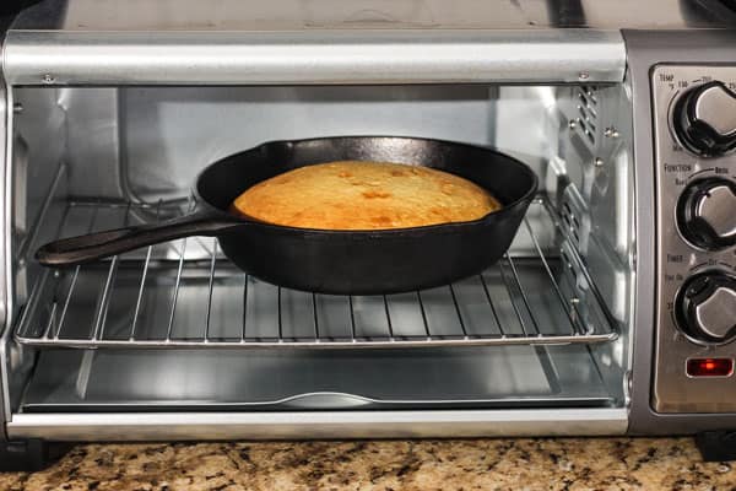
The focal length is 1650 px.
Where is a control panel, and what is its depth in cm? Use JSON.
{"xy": [696, 237], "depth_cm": 89.3}
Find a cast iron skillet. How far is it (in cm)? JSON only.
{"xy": [334, 247], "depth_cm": 90.4}
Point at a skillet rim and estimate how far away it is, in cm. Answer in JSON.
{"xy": [377, 231], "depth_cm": 89.8}
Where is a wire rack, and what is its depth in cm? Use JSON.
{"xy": [304, 320], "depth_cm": 102.8}
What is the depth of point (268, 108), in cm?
109.7
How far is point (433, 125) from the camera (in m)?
1.109
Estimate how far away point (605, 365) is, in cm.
94.7
